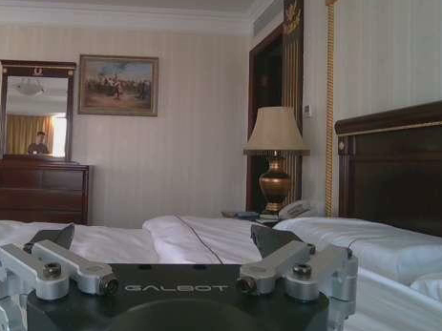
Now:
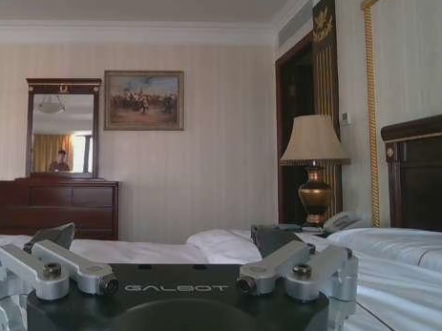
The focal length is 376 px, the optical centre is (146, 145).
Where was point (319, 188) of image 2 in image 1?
[278, 177]
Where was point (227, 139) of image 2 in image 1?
[199, 127]
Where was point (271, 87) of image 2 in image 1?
[244, 76]
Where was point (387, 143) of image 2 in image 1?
[339, 137]
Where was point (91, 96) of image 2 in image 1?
[66, 80]
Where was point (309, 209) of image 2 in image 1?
[269, 197]
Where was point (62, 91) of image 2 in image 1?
[36, 73]
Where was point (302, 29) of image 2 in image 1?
[274, 20]
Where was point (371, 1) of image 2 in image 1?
out of view
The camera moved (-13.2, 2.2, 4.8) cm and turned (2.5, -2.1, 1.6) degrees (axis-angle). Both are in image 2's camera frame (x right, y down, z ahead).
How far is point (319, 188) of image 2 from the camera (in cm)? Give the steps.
Same point in image 1: (278, 177)
Lens distortion: small
Corrected for the turn = (278, 177) rotated by (-2.5, 2.1, -1.6) degrees = (295, 190)
Disparity in x = 295 - 319 = -24 px
Pixels from centre = 295 - 146 = 149 px
Depth = (focal length · move right - pixels from centre · move ahead) / disparity = (376 · (-13.2) - 149 · 4.8) / (-24) = (-4963.2 - 715.2) / (-24) = -5678.4 / (-24) = 236.6 cm
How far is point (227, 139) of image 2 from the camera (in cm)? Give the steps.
Same point in image 1: (199, 127)
Lens distortion: small
Corrected for the turn = (199, 127) rotated by (-2.5, 2.1, -1.6) degrees = (213, 142)
Disparity in x = 213 - 227 = -14 px
Pixels from centre = 213 - 146 = 67 px
Depth = (focal length · move right - pixels from centre · move ahead) / disparity = (376 · (-13.2) - 67 · 4.8) / (-14) = (-4963.2 - 321.6) / (-14) = -5284.8 / (-14) = 377.5 cm
